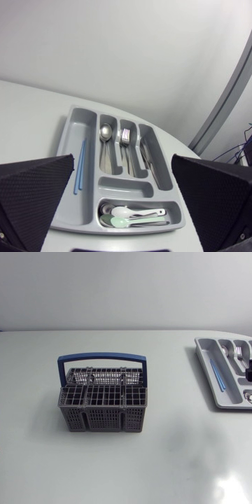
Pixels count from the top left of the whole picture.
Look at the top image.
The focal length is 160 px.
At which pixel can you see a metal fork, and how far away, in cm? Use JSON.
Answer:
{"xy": [127, 140], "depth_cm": 50.6}

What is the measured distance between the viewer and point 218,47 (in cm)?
62.3

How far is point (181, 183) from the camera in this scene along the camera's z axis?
9.8 centimetres

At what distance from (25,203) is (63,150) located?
1.031ft

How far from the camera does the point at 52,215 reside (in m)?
0.079

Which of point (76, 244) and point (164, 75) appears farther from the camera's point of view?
point (164, 75)

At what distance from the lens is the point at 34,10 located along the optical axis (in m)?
0.401

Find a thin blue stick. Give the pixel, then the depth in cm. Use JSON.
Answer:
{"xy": [78, 169], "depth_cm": 34.8}

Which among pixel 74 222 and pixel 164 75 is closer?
pixel 74 222

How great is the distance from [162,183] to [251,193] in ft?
1.239

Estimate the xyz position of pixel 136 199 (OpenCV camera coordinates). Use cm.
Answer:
(2.1, 15.0, 29.8)

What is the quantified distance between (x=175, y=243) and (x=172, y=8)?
76.7 centimetres

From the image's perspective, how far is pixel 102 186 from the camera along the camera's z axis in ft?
1.065

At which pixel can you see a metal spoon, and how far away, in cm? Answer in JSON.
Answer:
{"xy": [106, 140], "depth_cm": 47.4}

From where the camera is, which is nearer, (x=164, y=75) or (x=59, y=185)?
(x=59, y=185)

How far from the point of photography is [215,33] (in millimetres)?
574

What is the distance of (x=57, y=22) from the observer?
45.8cm

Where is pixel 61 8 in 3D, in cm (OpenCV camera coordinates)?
(-23.6, -42.3, 42.7)

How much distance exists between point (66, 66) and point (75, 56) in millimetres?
55

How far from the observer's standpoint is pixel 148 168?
1.426 feet
